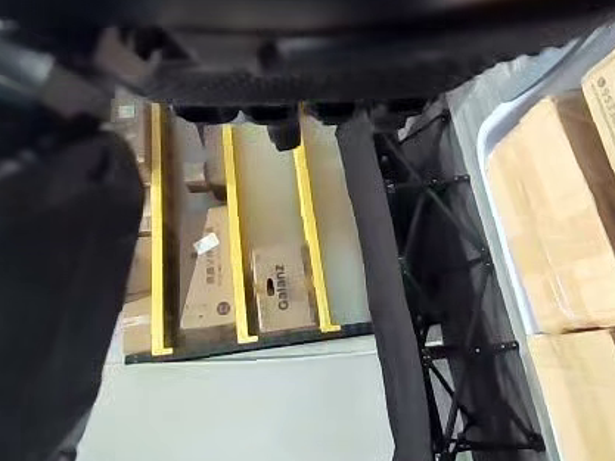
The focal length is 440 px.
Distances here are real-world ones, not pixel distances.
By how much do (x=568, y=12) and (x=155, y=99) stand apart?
0.060m

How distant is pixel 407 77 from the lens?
0.225ft

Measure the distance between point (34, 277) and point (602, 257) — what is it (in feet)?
1.464

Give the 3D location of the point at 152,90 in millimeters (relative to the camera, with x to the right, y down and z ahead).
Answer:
(-25, -22, 68)

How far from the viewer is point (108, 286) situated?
60mm

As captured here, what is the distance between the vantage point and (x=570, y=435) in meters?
0.485

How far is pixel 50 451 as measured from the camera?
6.0 cm

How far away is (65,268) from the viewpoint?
5.2 cm

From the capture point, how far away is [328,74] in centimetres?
6.7

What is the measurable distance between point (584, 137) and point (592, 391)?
233 mm

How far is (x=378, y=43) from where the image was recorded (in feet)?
0.197

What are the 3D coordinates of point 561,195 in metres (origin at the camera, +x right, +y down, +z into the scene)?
(0.238, -0.033, 0.444)

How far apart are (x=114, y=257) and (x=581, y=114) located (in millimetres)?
445

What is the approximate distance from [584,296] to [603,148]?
136 mm

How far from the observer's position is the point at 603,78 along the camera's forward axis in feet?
1.206

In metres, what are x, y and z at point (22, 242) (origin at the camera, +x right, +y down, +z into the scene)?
(-0.032, 0.001, 0.047)

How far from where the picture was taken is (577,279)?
439 millimetres

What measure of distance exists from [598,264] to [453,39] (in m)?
0.419
